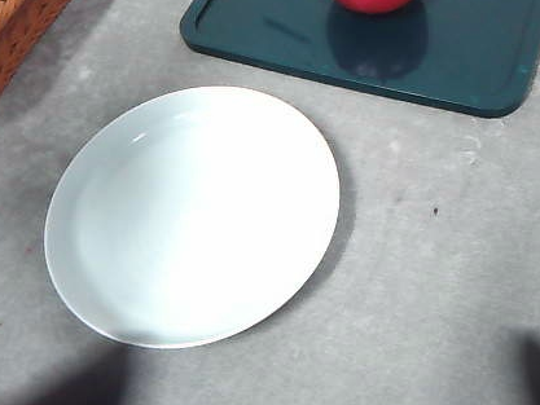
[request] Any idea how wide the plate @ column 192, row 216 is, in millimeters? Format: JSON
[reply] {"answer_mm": 184}
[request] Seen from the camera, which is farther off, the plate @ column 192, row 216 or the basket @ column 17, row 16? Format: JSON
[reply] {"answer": "basket"}
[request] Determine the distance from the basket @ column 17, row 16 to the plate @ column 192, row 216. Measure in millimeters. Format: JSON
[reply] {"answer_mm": 217}
